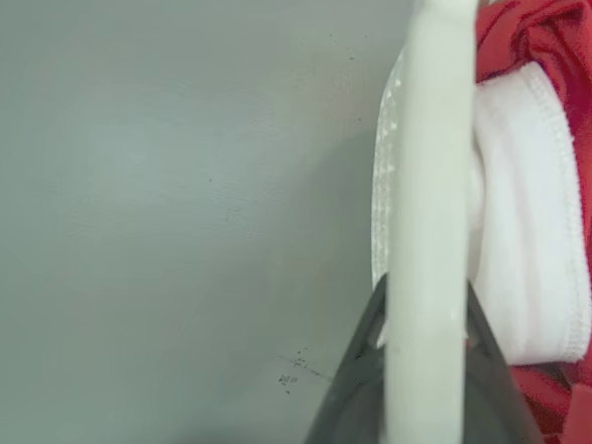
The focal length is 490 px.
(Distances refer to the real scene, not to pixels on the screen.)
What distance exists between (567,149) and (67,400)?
1.060ft

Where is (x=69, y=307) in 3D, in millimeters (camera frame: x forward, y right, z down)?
(329, -133, 52)

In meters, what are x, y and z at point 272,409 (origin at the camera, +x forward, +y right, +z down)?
(0.342, -0.016, 0.129)

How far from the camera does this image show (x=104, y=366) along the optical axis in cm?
33.1

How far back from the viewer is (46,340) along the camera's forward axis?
0.33 m

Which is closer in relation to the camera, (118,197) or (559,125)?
(559,125)

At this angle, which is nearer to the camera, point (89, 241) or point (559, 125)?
point (559, 125)

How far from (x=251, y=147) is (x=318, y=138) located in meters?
0.04

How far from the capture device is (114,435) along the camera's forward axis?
332 millimetres

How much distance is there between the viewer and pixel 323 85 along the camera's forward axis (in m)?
0.35

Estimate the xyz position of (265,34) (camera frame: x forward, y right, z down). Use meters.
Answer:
(0.344, -0.017, -0.121)

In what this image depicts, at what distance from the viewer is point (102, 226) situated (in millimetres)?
332

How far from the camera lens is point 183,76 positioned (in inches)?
13.38

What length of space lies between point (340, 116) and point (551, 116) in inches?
8.90

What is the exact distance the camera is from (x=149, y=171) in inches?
13.21

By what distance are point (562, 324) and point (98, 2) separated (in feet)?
1.06

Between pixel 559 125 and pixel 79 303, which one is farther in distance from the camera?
pixel 79 303

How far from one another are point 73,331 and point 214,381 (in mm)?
88

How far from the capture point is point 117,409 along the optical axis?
332 mm

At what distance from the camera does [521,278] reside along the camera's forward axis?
0.13 metres

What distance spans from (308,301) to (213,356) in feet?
0.23
